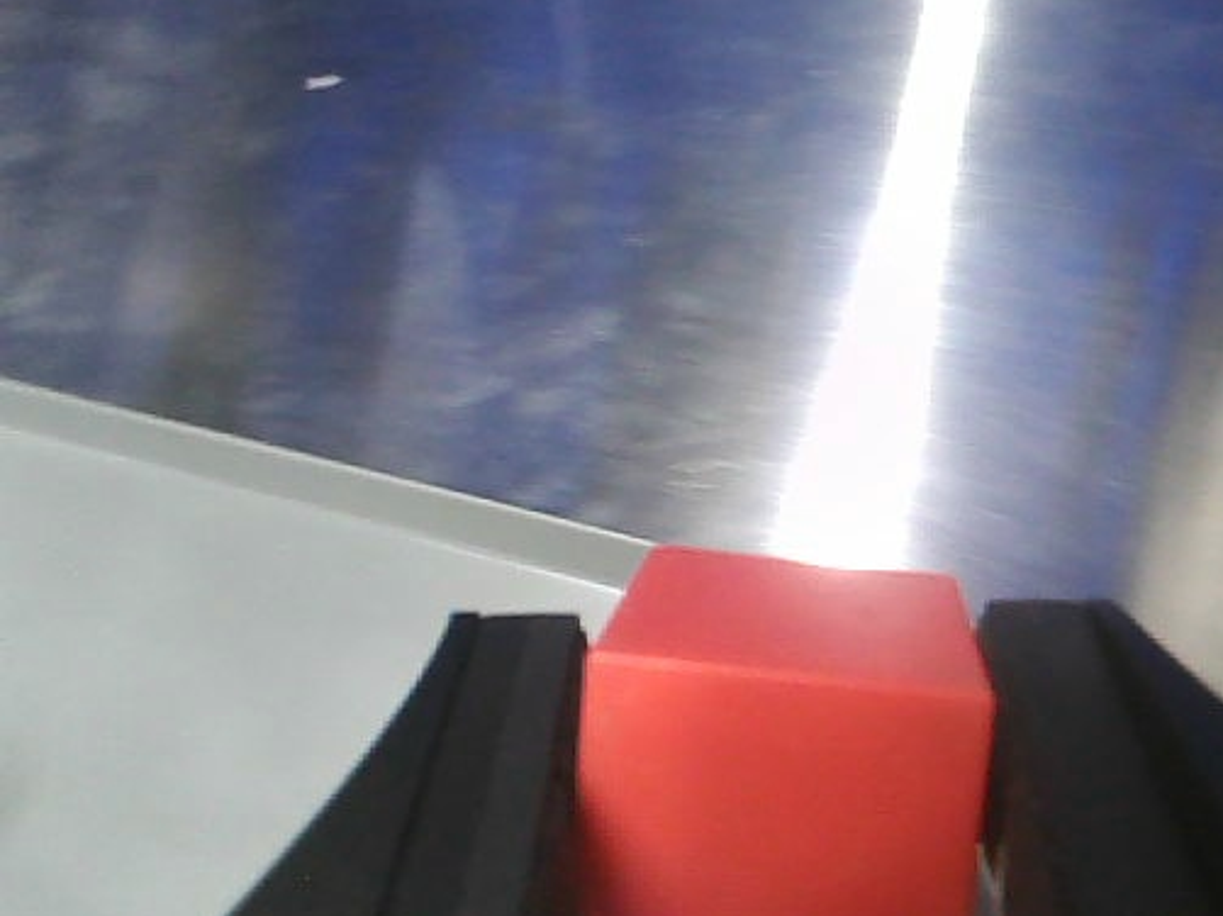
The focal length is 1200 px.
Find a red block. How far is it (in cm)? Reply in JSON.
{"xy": [788, 727], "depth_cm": 9.7}
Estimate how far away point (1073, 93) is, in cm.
38.0
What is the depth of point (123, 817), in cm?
31.1
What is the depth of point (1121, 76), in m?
0.38
